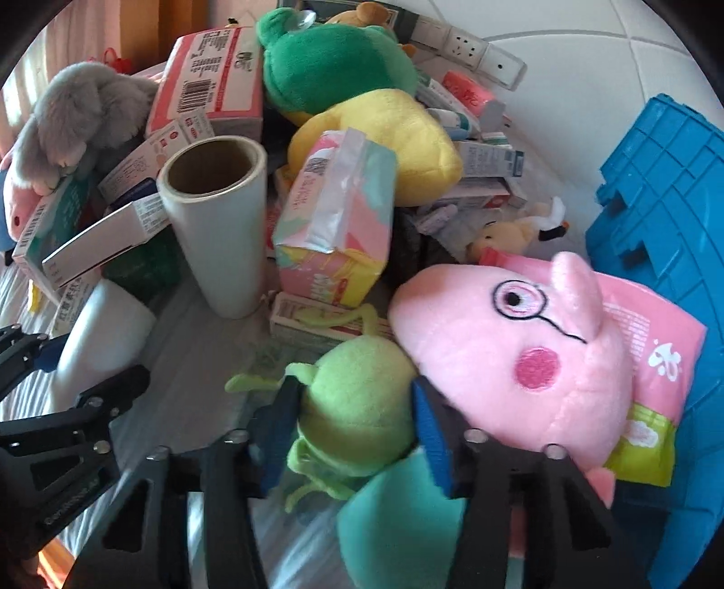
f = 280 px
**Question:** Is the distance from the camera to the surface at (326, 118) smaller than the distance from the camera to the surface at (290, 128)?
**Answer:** Yes.

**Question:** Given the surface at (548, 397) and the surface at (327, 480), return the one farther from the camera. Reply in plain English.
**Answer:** Of the surface at (548, 397) and the surface at (327, 480), the one with the larger depth is the surface at (327, 480).

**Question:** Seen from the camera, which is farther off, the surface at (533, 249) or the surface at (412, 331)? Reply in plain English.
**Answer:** When the surface at (533, 249) and the surface at (412, 331) are compared by camera distance, the farther is the surface at (533, 249).

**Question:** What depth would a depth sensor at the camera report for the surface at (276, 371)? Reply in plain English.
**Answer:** The surface at (276, 371) is at a depth of 14 cm.

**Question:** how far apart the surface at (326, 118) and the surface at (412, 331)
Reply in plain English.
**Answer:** Taking depth into account, the surface at (326, 118) and the surface at (412, 331) are 13 cm apart.

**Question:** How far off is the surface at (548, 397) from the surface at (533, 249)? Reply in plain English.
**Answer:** distance from the surface at (533, 249) to the surface at (548, 397) is roughly 15 cm

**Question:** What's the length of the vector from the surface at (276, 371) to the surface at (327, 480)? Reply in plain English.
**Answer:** Between the surface at (276, 371) and the surface at (327, 480), the distance is 6 cm.

